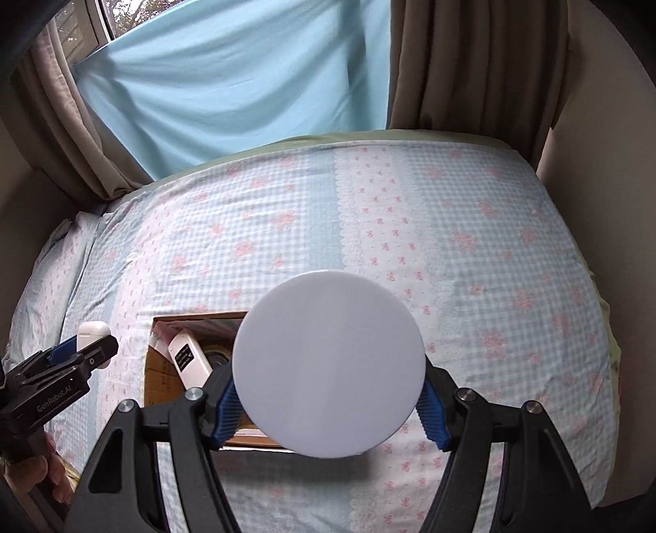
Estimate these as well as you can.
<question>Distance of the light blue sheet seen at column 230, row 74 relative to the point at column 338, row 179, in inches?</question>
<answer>24.1in.</answer>
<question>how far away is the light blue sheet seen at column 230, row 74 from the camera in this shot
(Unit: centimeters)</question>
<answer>61.8cm.</answer>
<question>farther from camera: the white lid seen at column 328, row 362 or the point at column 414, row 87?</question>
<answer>The point at column 414, row 87.</answer>
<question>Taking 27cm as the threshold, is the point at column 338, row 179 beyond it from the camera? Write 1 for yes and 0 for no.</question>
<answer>1</answer>
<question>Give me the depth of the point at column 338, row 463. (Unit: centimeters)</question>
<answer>28.4cm.</answer>
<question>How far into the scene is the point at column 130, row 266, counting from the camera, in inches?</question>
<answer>20.8in.</answer>
